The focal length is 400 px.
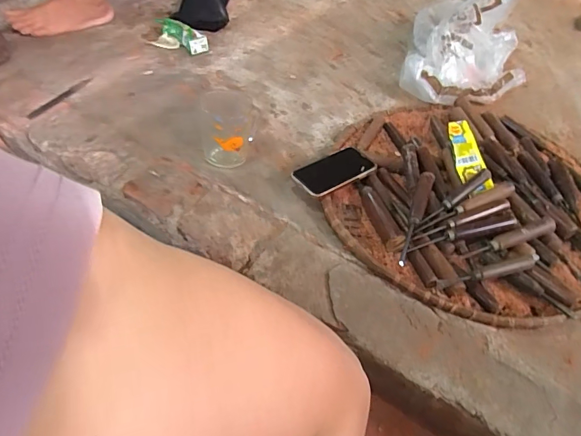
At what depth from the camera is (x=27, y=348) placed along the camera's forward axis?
0.096 metres

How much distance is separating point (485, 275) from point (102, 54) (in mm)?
934

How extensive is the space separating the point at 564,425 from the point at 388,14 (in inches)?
42.99

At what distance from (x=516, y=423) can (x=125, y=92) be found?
0.881 metres

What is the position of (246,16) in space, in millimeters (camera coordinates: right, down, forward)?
(-113, -531, 1095)

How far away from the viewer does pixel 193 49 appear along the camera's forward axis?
0.968m

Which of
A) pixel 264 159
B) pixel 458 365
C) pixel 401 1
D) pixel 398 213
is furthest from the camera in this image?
pixel 401 1

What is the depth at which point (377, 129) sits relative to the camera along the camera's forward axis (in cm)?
79.5

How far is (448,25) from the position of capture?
92.6 centimetres

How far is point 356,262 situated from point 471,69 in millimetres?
686

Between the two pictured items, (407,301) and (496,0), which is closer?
(407,301)

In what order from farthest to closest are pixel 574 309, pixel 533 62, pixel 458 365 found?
pixel 533 62, pixel 574 309, pixel 458 365

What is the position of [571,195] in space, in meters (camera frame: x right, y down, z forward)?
(0.502, -0.039, 0.680)

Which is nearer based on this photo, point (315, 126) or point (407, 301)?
point (407, 301)

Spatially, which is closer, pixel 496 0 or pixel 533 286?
pixel 533 286

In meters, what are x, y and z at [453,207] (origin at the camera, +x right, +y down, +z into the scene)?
(0.263, -0.016, 0.623)

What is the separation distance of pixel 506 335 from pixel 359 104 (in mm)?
566

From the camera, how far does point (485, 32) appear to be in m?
0.930

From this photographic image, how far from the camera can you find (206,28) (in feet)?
3.363

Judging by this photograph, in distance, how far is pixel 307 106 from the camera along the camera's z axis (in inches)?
33.73

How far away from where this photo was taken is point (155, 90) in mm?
864

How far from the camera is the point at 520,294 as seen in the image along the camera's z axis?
0.554 meters

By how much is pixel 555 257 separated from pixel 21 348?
68.7 centimetres
